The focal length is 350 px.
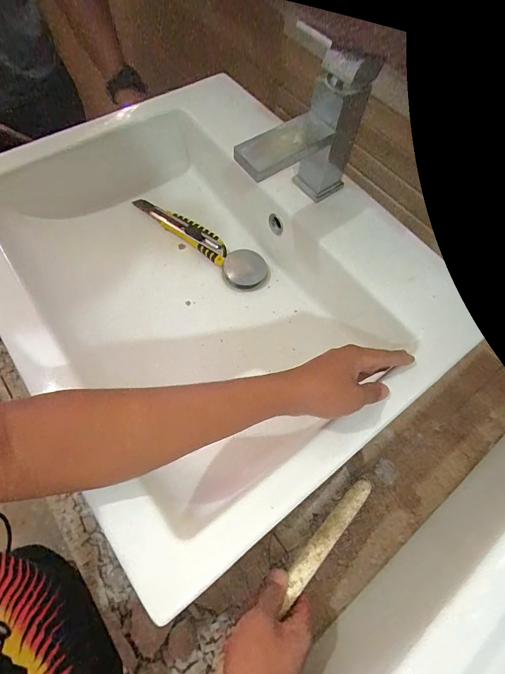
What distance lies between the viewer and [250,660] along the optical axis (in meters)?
0.277

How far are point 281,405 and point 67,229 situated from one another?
1.389 ft

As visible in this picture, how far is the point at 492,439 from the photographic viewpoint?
50.1 cm

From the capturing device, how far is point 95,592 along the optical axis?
389 millimetres

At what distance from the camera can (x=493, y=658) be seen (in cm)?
34.4

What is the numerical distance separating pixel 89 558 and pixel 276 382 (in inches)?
12.48

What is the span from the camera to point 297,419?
16.51 inches

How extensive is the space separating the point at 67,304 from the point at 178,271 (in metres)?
0.162

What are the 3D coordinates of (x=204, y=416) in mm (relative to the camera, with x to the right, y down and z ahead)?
(-39, 64, 282)

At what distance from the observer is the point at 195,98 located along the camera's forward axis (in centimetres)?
56.6

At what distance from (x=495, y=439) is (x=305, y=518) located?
0.997 ft

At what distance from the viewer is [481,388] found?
0.540m

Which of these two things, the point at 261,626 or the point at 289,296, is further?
the point at 289,296

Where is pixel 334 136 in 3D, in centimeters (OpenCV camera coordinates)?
(9.2, -22.4, 38.9)

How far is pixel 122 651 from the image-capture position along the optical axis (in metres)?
0.369

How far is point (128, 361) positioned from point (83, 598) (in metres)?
0.340

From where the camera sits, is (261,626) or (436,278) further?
(436,278)

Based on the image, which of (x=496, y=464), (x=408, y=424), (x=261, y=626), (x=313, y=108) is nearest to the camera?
(x=261, y=626)

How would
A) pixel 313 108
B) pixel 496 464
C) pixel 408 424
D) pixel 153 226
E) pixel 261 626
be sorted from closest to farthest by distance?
pixel 261 626, pixel 313 108, pixel 496 464, pixel 408 424, pixel 153 226

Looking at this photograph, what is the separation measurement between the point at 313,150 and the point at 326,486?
1.341 feet

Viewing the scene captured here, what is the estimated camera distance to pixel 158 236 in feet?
1.798

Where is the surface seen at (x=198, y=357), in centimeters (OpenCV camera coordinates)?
(-7.3, 2.7, 46.7)

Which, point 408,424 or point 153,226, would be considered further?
point 153,226
